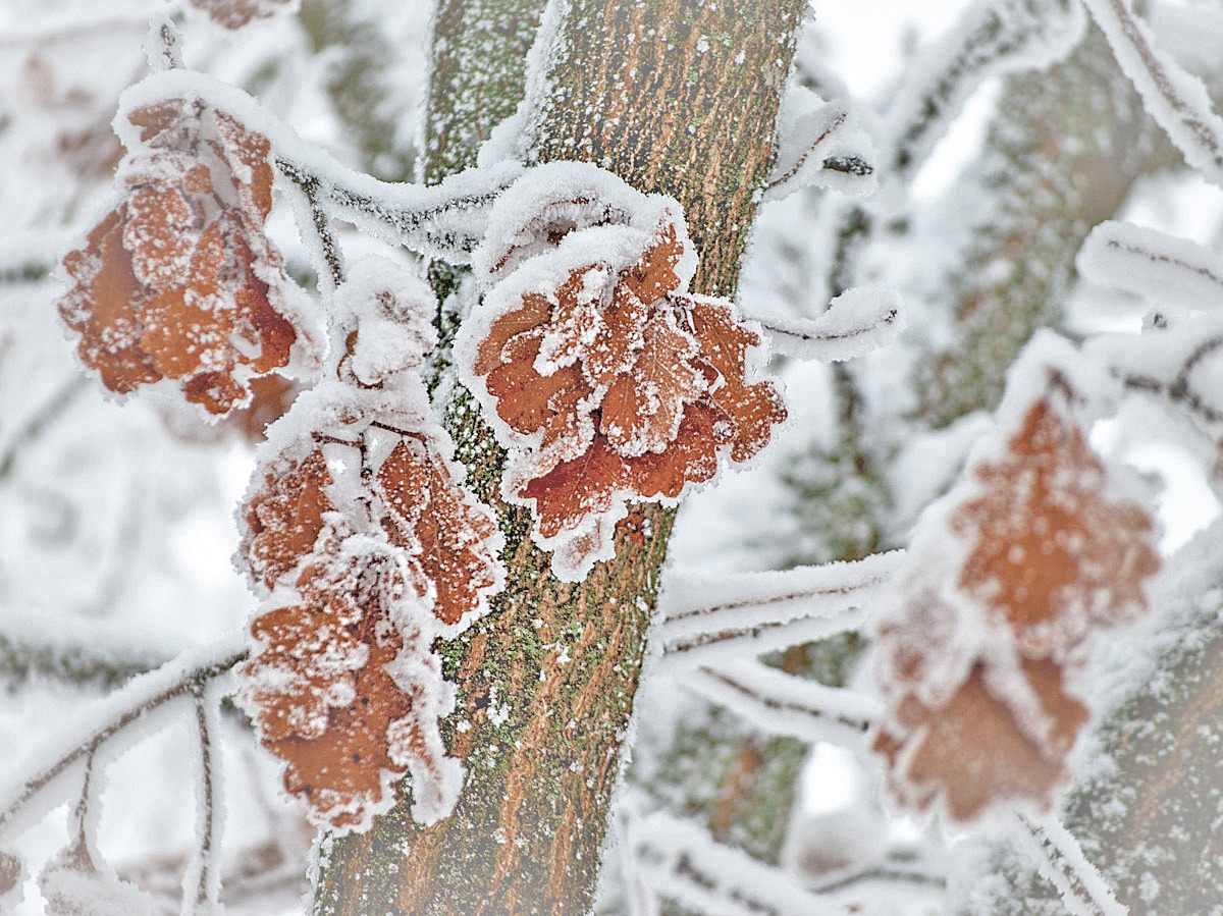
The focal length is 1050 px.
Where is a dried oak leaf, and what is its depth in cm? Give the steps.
Position in the image: (1007, 617)
Edge pixels: (944, 805), (1076, 397)
Size in the image = sqrt((1076 - 944)^2 + (805 - 397)^2) = 429 px
True size: about 13.0 cm
Depth = focal length * true size / size in the image = 1050 * 13.0 / 429 = 31.8 cm
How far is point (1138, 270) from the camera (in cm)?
45.4
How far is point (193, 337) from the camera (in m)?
0.396
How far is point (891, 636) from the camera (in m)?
0.326
